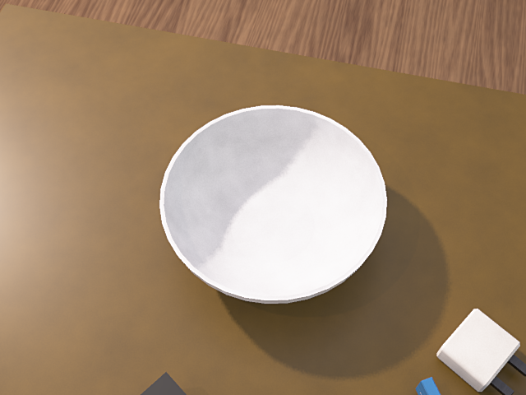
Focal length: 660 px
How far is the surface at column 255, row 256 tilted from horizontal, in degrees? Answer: 1°.
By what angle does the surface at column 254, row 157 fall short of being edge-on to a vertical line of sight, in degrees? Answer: 49°.
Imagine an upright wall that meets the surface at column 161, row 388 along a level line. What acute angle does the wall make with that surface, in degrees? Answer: 90°.
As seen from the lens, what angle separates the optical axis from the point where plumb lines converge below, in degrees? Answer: 31°.
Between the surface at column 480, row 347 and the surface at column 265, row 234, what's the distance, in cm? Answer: 18.3 cm.
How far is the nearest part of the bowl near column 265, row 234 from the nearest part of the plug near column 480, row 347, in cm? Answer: 8.0 cm.
